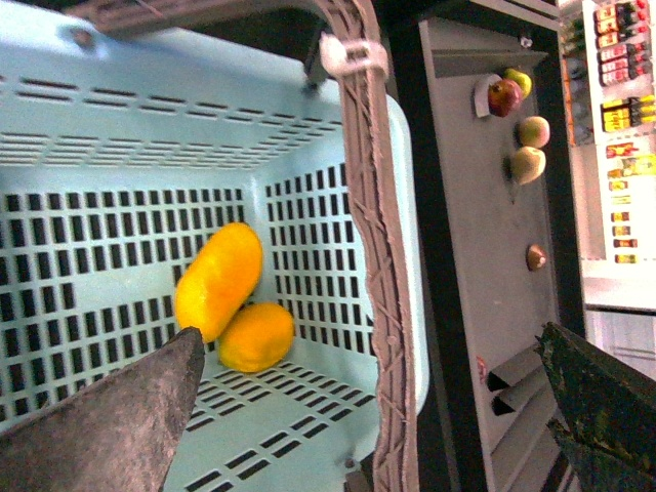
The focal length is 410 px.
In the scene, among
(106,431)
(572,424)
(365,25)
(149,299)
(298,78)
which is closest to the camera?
(106,431)

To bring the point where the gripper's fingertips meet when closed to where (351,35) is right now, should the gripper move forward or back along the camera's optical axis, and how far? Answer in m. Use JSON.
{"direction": "forward", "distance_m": 0.042}

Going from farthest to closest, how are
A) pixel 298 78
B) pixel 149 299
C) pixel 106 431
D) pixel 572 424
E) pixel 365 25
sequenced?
pixel 149 299 > pixel 298 78 > pixel 365 25 > pixel 572 424 > pixel 106 431

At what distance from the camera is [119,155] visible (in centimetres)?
31.7

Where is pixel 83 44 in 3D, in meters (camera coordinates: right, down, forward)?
(-0.107, -0.091, 0.178)

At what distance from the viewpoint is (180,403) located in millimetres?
90

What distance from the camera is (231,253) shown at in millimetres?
394

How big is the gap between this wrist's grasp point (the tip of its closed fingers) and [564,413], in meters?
0.048

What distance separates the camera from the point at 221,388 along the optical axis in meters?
0.393

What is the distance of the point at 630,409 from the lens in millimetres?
75

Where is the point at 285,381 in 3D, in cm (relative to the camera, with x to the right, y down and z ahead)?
(-4.1, 12.9, 40.5)

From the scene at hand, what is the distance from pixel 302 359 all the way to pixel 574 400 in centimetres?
37.4

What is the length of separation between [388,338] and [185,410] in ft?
0.264

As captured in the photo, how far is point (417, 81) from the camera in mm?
631

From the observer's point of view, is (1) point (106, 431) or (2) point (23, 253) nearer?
(1) point (106, 431)

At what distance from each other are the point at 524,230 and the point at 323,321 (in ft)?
2.757

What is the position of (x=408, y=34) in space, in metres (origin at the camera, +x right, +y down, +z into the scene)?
(0.122, -0.327, 0.613)

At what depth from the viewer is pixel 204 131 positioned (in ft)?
0.989

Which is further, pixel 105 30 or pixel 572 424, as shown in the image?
pixel 105 30

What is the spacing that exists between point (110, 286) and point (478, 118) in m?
0.814

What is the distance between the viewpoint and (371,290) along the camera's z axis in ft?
0.499

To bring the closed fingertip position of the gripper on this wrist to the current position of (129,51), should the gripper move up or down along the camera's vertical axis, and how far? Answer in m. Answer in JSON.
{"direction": "up", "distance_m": 0.112}

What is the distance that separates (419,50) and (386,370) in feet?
1.923

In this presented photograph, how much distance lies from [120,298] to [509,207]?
3.021ft

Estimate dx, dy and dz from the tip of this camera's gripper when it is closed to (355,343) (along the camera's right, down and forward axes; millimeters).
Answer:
(19, 72, 310)

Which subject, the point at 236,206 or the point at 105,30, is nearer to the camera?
the point at 105,30

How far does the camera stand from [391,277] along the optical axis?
15.2 centimetres
